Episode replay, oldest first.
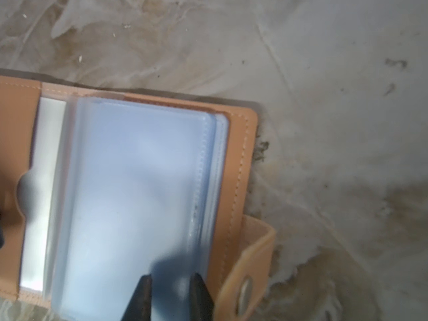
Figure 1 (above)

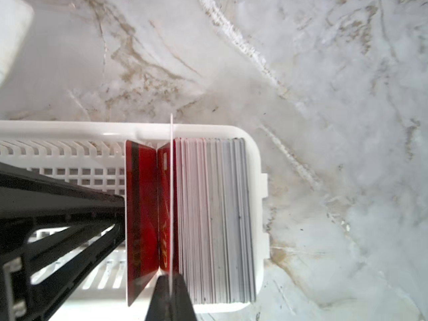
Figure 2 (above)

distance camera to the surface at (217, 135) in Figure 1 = 9.5 cm
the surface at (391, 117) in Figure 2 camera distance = 22.8 cm
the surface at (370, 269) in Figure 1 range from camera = 10.1 cm
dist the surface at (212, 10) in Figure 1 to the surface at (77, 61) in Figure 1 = 6.9 cm
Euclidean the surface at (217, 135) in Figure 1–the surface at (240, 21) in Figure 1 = 4.8 cm
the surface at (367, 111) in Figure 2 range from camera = 22.2 cm
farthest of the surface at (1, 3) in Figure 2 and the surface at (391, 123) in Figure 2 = The surface at (391, 123) in Figure 2
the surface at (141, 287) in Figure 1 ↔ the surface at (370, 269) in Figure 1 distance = 8.9 cm
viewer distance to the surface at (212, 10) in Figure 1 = 10.1 cm
